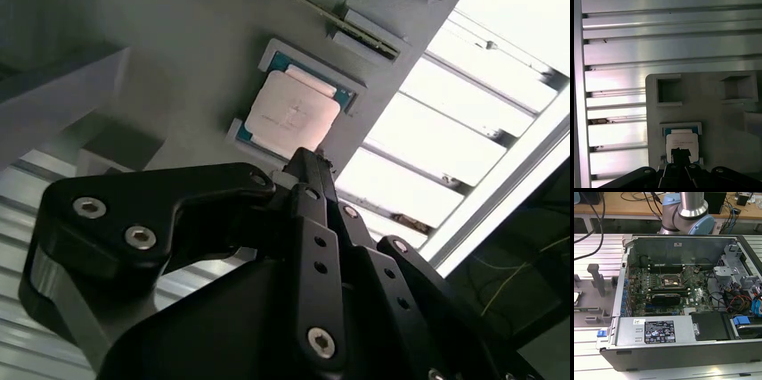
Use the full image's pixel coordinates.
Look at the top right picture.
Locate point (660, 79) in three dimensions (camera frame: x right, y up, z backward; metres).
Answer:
(-0.009, 0.018, -0.189)

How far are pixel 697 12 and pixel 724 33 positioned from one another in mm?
53

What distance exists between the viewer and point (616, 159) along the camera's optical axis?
22.4 cm

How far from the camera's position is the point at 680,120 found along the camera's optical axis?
221mm

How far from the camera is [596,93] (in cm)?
23.1

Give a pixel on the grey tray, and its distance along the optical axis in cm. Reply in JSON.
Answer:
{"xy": [713, 117], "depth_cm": 22.2}

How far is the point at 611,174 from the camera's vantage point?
22.4 cm

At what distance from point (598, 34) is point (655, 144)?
0.18 meters

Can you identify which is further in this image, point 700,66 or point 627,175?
point 700,66

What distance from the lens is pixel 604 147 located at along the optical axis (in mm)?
226

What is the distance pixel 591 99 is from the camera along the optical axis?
9.01 inches

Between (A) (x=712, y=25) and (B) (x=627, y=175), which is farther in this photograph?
(A) (x=712, y=25)

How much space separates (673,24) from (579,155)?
23.7 centimetres

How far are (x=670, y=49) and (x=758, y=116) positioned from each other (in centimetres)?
15.3

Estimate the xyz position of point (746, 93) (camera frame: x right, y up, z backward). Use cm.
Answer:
(10.4, 0.1, -20.3)

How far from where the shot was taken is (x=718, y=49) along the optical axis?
0.768 feet

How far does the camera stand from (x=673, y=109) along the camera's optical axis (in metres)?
0.22

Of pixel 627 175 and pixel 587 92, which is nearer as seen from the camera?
pixel 627 175
